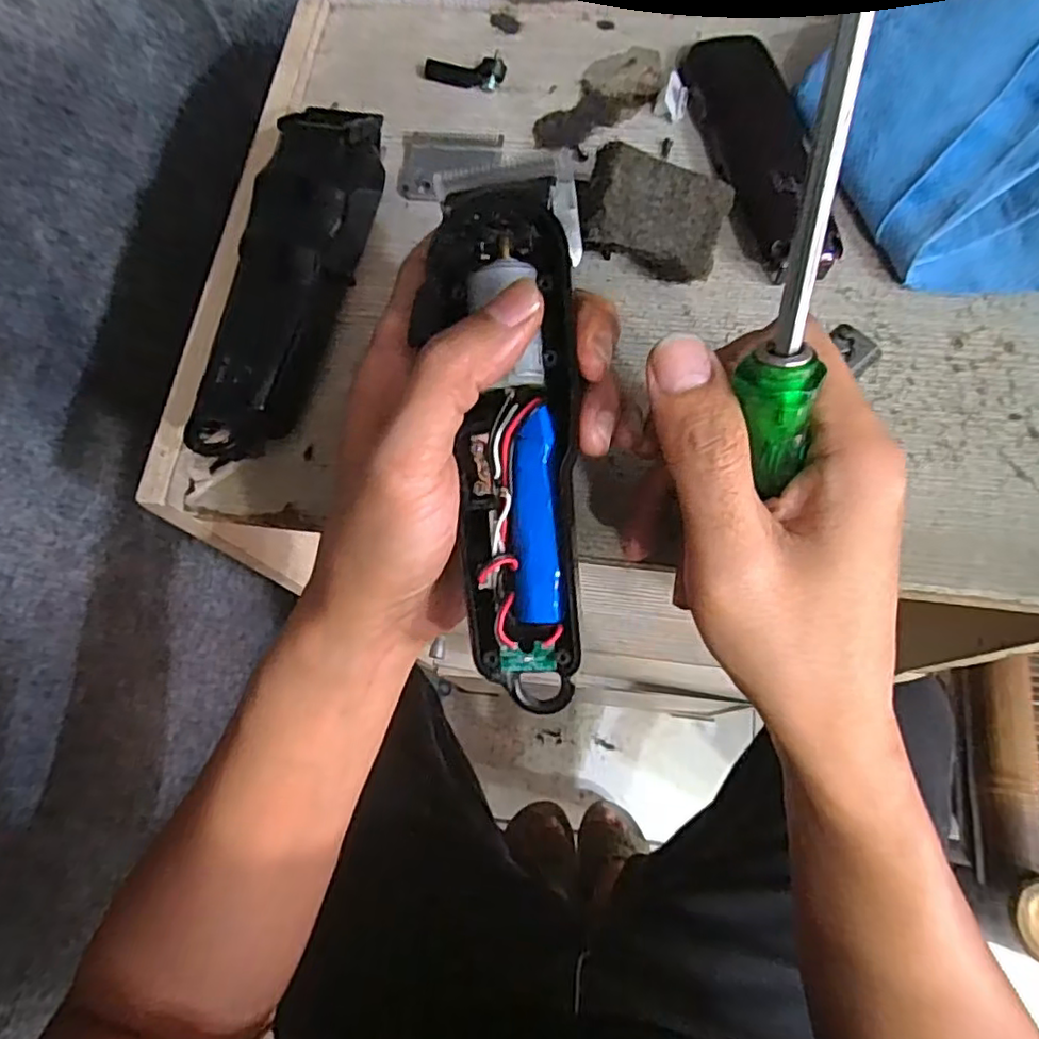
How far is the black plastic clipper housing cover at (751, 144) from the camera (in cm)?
31.6
